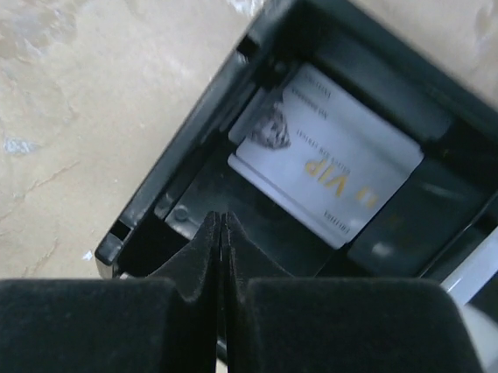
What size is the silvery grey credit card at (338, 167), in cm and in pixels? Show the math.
Actual span ≈ 8.7 cm
Edge pixels: (265, 109), (384, 203)
Span in the image = sqrt((384 - 265)^2 + (203 - 109)^2) = 152 px
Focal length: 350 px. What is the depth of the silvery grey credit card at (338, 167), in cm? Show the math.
Depth = focal length * actual span / span in the image = 350 * 8.7 / 152 = 20.0 cm
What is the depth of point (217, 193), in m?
0.214
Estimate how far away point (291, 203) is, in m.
0.204
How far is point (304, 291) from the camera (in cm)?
3.4
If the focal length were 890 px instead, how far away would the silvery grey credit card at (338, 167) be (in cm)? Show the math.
Depth = focal length * actual span / span in the image = 890 * 8.7 / 152 = 50.9 cm
